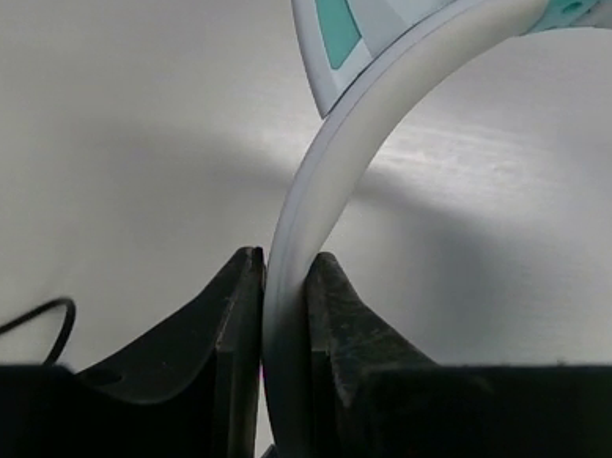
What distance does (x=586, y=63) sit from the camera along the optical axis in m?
0.281

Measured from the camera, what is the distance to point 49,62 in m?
0.239

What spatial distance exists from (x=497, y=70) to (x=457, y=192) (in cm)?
6.0

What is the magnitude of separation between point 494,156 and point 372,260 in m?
0.073

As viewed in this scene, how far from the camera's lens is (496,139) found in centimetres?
27.0

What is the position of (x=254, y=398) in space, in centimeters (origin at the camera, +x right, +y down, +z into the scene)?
(-1.0, 3.3, 12.4)

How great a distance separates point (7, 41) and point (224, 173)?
0.326 ft

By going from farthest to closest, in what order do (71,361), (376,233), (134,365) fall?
1. (376,233)
2. (71,361)
3. (134,365)

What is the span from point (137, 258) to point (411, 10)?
0.156 meters

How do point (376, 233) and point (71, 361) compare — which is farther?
point (376, 233)

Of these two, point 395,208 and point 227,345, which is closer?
point 227,345

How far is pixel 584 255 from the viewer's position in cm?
27.3

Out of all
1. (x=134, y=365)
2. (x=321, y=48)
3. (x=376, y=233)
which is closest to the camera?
(x=134, y=365)

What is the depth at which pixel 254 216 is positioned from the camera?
24.9 cm

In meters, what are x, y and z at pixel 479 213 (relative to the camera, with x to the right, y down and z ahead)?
(0.075, -0.007, 0.266)

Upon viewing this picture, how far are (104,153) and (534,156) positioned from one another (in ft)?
0.604

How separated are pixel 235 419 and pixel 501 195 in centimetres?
20.3

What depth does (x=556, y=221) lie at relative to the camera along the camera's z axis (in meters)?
0.272

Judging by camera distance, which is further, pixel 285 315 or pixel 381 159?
pixel 381 159

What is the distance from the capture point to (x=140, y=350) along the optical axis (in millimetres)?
87

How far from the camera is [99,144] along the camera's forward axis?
24.0 centimetres

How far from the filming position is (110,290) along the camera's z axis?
237 millimetres

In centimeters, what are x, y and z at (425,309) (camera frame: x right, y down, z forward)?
(5.0, 3.3, 25.9)
